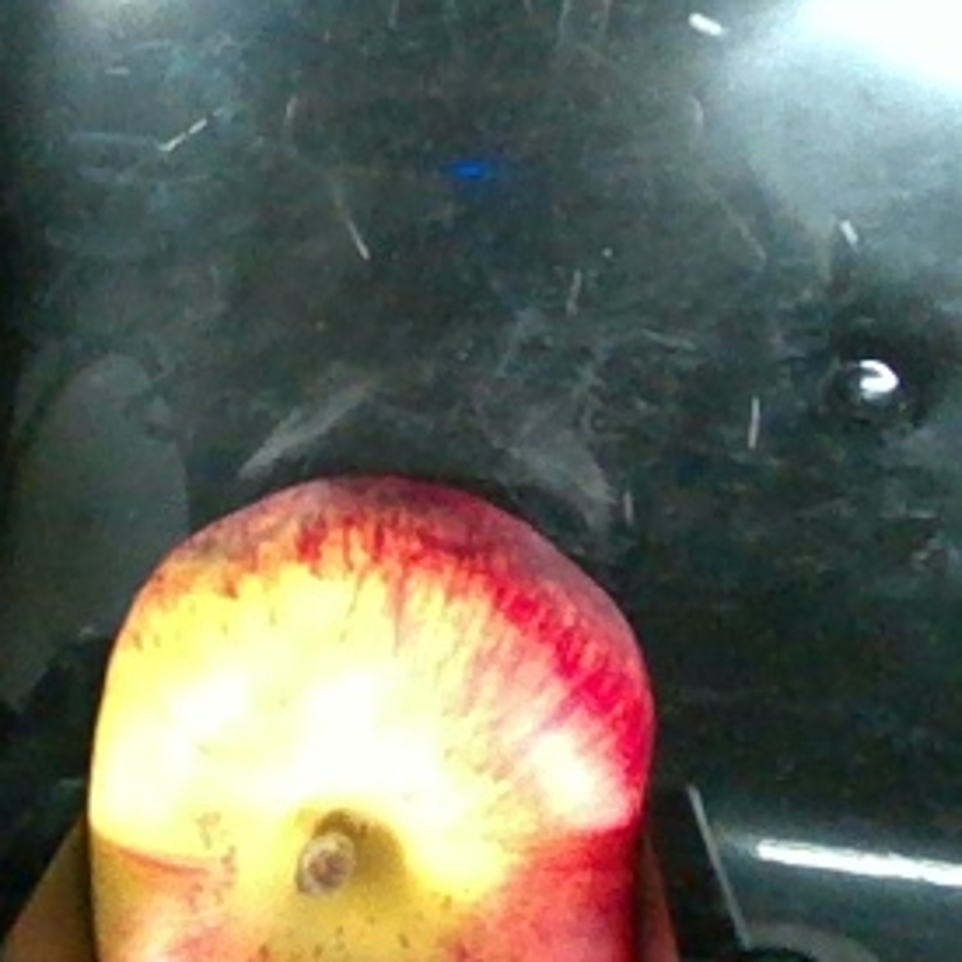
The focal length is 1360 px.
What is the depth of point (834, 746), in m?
0.199
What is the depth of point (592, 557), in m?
0.196
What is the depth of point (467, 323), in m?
0.192
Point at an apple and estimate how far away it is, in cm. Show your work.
Pixel: (376, 743)
Edges: (93, 783), (637, 826)
Span in pixels = √((637 - 93)² + (826 - 783)²) = 546 px
Real span ≈ 5.8 cm
Depth = focal length · real span / span in pixels = 1360 · 5.8 / 546 = 14.4 cm
